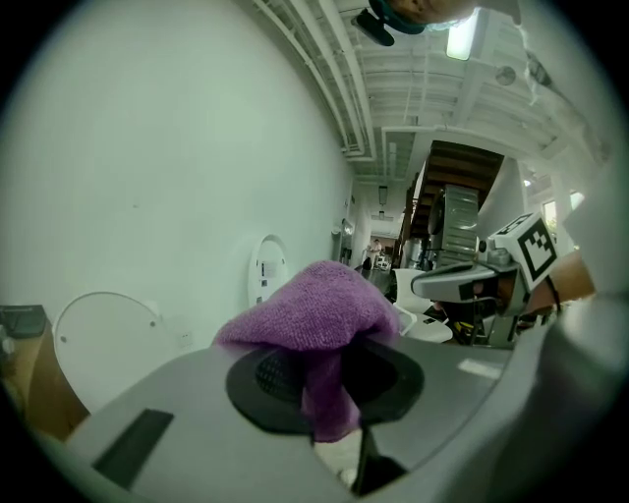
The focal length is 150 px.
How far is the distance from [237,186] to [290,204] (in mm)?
522

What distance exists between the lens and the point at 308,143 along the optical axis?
1.262 m

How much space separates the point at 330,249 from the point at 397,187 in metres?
2.346

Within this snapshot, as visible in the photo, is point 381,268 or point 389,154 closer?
point 389,154

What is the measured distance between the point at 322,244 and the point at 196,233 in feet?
4.924

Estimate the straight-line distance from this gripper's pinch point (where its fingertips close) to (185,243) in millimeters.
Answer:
725

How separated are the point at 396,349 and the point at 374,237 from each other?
445.9cm

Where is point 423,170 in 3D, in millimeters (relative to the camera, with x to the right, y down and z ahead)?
(1869, -1397, 2071)

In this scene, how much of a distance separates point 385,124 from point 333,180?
3.470 feet

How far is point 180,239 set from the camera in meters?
0.509

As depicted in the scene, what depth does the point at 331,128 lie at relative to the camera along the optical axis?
1.648 m

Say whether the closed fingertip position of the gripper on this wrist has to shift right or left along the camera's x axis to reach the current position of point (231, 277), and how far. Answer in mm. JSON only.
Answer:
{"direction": "left", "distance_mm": 493}

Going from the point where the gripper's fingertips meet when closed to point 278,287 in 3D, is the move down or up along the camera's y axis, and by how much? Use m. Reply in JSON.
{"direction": "down", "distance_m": 0.205}

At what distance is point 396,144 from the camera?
70.23 inches

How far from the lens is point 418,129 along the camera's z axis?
1.260 metres

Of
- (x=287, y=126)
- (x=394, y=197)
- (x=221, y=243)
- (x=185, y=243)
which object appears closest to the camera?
(x=185, y=243)

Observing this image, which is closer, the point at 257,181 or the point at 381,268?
the point at 257,181

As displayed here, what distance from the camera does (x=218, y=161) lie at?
598 millimetres

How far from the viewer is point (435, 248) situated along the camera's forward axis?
1611 mm

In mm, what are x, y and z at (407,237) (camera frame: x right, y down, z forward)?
(2087, -302, 3066)

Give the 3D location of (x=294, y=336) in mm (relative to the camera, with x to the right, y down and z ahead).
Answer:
(-11, 46, 73)

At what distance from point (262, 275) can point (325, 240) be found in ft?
4.104

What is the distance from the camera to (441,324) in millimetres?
1050

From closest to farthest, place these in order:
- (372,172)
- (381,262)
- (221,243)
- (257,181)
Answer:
(221,243) → (257,181) → (372,172) → (381,262)

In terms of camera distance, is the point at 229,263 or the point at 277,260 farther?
the point at 277,260

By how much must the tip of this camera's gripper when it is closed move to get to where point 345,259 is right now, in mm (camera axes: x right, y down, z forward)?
(453, 92, 2159)

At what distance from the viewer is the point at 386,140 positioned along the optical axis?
1703 mm
